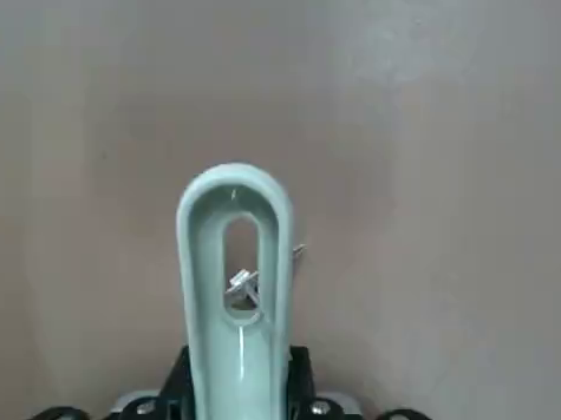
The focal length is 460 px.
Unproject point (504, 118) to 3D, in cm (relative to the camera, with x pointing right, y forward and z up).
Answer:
(9.5, 19.6, 3.9)

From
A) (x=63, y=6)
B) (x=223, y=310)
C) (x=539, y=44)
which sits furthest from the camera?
(x=63, y=6)

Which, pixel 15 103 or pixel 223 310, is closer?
pixel 223 310

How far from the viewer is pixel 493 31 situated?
194 millimetres

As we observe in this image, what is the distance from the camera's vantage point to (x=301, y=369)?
130 mm

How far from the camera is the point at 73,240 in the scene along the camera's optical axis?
0.730ft

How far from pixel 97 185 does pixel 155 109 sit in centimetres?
4.7

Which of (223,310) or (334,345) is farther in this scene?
(334,345)

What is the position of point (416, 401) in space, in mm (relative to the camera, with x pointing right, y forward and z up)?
(62, 207, -87)

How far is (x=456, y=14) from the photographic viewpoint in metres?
0.196

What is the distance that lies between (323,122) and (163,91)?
0.075 metres

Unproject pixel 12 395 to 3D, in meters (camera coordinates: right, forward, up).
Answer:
(-0.140, 0.232, -0.097)

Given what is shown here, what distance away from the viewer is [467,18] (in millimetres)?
195

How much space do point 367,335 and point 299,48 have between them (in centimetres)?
13.2

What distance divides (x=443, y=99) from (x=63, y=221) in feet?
0.610

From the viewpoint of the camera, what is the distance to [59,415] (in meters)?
0.102

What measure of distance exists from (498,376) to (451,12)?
16.0cm

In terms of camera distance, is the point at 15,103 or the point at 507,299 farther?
the point at 15,103

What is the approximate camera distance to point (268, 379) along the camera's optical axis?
140mm

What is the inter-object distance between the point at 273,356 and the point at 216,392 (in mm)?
23

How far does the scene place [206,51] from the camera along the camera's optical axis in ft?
0.687

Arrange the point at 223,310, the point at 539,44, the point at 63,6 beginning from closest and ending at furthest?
1. the point at 223,310
2. the point at 539,44
3. the point at 63,6

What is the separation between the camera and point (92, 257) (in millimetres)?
222
